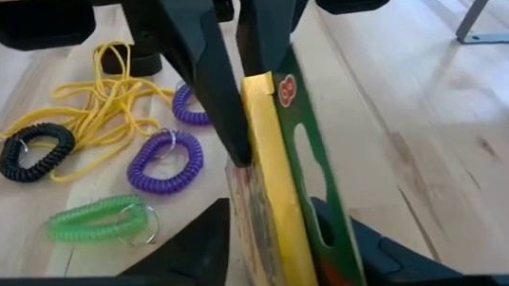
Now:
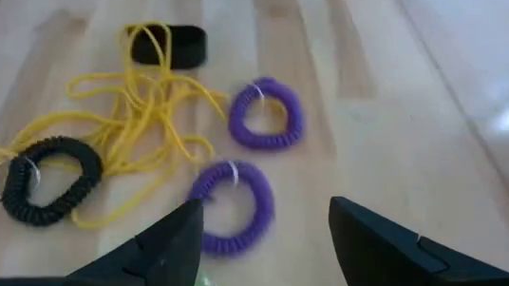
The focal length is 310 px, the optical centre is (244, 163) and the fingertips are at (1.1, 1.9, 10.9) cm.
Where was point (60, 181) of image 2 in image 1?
[42, 154]
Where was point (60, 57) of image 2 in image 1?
[48, 73]
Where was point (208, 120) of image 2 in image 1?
[159, 109]
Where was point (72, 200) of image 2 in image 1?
[50, 161]
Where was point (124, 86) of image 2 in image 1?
[94, 87]
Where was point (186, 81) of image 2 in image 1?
[142, 81]
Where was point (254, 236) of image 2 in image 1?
[186, 179]
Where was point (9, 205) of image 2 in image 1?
[2, 169]
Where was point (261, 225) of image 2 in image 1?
[192, 172]
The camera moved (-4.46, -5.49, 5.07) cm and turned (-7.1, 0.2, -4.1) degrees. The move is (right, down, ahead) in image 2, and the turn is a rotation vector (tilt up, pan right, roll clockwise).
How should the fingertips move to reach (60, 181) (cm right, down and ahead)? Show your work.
In image 1: (42, 154)
Lens distortion: small
Without the rotation = (42, 154) rotated by (7.1, -0.2, 4.1) degrees = (40, 100)
Shift in y = 100 - 181 = -81 px
Pixels from centre = 100 - 163 = -63 px
Depth = (focal length * move down - pixels from centre * move ahead) / shift = (310 * (-5.49) - (-63) * 5.07) / (-81) = (-1701.9 - (-319.41)) / (-81) = -1382.49 / (-81) = 17.1 cm
Right of the camera = (x - centre x) * depth / focal length = (60 - 244) * 17.1 / 310 = -10.1 cm
Down from the camera = (y - centre y) * depth / focal length = (181 - 163) * 17.1 / 310 = 1.0 cm
From the fingertips = (right, down, depth) - fingertips = (-10.1, 1.0, 17.1) - (1.1, 1.9, 10.9) = (-11.2, -0.9, 6.2) cm
Would closing now pinch that exact spot? no
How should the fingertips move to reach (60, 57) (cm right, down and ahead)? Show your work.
In image 1: (48, 73)
Lens distortion: small
Without the rotation = (48, 73) rotated by (7.1, -0.2, 4.1) degrees = (46, 14)
Shift in y = 14 - 57 = -43 px
Pixels from centre = 14 - 163 = -149 px
Depth = (focal length * move down - pixels from centre * move ahead) / shift = (310 * (-5.49) - (-149) * 5.07) / (-43) = (-1701.9 - (-755.43)) / (-43) = -946.47 / (-43) = 22.0 cm
Right of the camera ~ -13.2 cm
Down from the camera ~ -7.6 cm
From the fingertips = (right, down, depth) - fingertips = (-13.2, -7.6, 22.0) - (1.1, 1.9, 10.9) = (-14.3, -9.5, 11.1) cm
Would closing now pinch that exact spot? no
